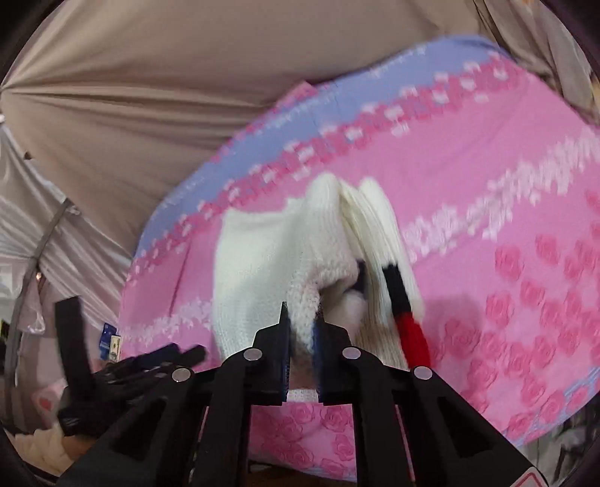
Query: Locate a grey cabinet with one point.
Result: grey cabinet not found
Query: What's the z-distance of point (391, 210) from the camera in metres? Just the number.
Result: 0.27
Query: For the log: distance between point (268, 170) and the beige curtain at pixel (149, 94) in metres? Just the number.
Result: 0.49
